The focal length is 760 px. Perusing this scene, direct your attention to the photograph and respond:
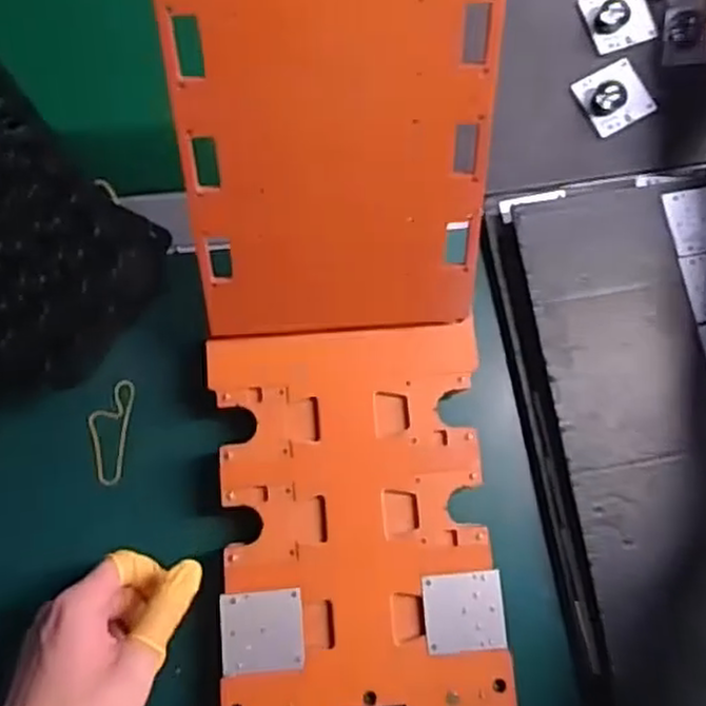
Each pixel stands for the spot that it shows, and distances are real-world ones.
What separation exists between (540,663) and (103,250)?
1.179 feet

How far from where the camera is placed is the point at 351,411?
0.476 m

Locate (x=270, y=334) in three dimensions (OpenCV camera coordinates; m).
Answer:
(-0.051, -0.012, 0.474)

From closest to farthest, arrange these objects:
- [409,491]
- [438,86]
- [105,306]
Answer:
[438,86]
[105,306]
[409,491]

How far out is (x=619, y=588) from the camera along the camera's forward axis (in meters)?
0.465

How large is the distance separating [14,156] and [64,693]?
282 mm

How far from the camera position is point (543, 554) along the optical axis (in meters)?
0.496

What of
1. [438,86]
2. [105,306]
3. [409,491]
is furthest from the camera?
[409,491]

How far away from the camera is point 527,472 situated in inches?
19.90

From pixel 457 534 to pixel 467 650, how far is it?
0.065m

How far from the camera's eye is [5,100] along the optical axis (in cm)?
43.1

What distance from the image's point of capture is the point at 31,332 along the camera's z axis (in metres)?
0.408

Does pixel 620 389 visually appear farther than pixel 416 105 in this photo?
Yes

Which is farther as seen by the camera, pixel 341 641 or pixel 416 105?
pixel 341 641

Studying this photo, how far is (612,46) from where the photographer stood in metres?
0.547

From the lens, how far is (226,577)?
1.485ft

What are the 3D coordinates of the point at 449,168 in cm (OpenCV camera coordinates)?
(5.1, -9.9, 40.3)

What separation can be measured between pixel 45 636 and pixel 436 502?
0.744 feet

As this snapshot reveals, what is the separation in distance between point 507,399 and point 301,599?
0.605 feet

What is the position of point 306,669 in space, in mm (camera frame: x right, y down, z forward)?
(-27, 182, 446)

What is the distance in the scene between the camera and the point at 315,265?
1.498 ft
